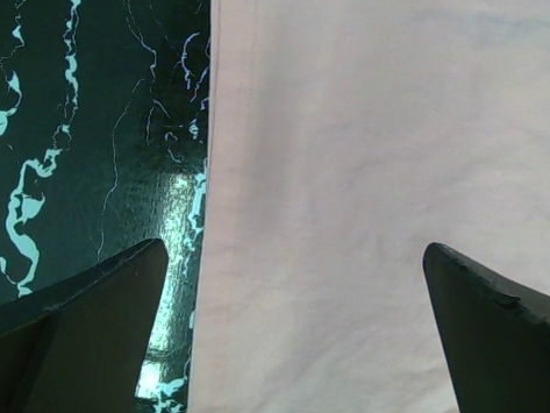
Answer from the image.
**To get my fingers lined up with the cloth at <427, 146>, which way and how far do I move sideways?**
Right: 9.4 cm

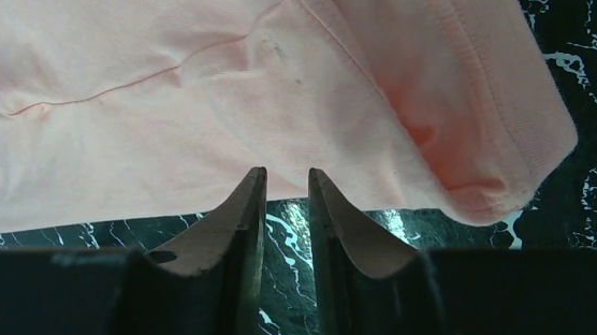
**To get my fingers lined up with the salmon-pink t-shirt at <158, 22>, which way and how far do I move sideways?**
Left: 5.8 cm

